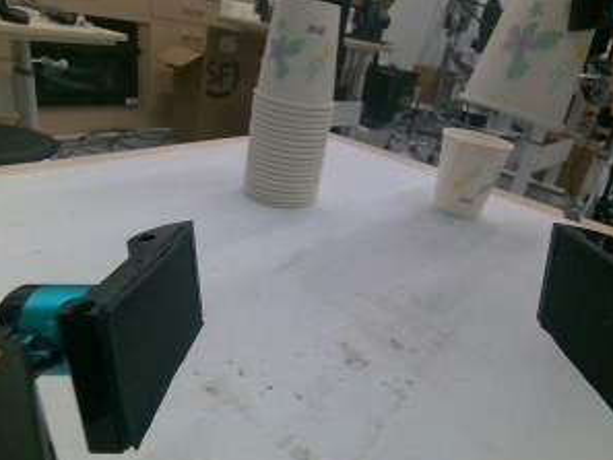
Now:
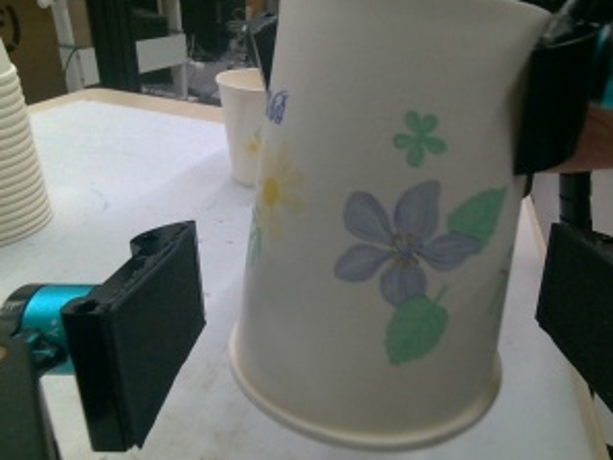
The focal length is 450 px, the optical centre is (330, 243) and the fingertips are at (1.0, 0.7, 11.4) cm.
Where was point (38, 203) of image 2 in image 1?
[315, 188]
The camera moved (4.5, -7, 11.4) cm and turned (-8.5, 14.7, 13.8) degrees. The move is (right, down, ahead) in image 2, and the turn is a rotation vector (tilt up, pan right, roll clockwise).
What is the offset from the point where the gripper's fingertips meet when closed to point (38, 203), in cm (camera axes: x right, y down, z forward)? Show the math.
In image 1: (315, 188)
Lens distortion: small
Corrected for the turn = (315, 188) rotated by (8.5, -14.7, -13.8) degrees = (172, 135)
Disparity in x = 172 - 38 = 134 px
Pixels from centre = 172 - 330 = -158 px
Depth = (focal length · move right - pixels from centre · move ahead) / disparity = (450 · 4.5 - (-158) · 11.4) / 134 = (2025 - (-1801.2)) / 134 = 3826.2 / 134 = 28.6 cm
Right of the camera ≈ -18.8 cm
Down from the camera ≈ -2.6 cm
Offset = (right, down, depth) - fingertips = (-18.8, -2.6, 28.6) - (1.0, 0.7, 11.4) = (-19.8, -3.3, 17.2) cm
If I closed now, would that point be between the fingertips? no
